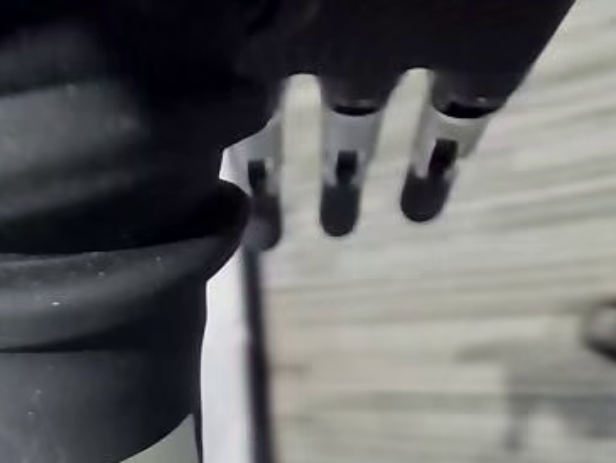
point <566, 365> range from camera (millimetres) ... 551
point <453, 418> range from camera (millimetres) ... 593
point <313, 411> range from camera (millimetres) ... 672
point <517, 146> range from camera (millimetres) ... 606
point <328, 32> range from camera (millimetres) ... 82
